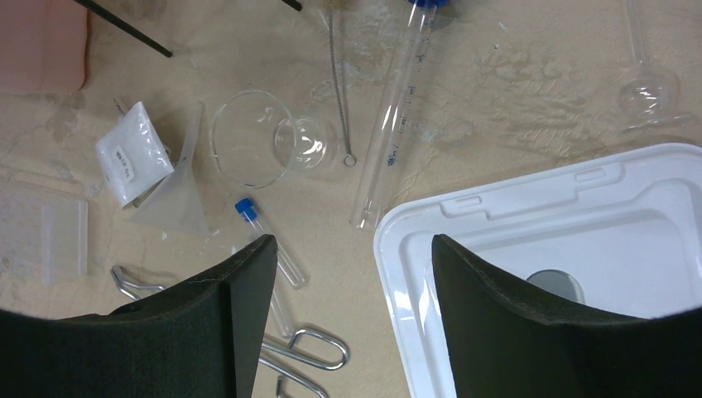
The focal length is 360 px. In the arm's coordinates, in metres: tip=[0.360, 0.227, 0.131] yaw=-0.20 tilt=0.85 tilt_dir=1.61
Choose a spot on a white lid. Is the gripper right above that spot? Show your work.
White lid: at (595, 220)
Going straight down, the gripper lands at: (396, 213)
Offset right in the image ≈ 0.126 m
Offset up in the image ≈ -0.001 m
Image right, in the arm's axes = (cos(yaw), sin(yaw)) = (cos(-0.20), sin(-0.20)) = (0.980, -0.199)
Image up, in the arm's axes = (-sin(yaw), cos(yaw)) = (0.199, 0.980)
Move = offset right · image right + offset up · image up = 0.126 · (0.980, -0.199) + (-0.001) · (0.199, 0.980) = (0.123, -0.026) m
Target = tip + move = (0.360, 0.227) + (0.123, -0.026) = (0.483, 0.201) m
Distance to move = √(0.123² + (-0.026)²) = 0.126 m
Lined up (within 0.02 m)? 0.126 ≥ 0.02, so no
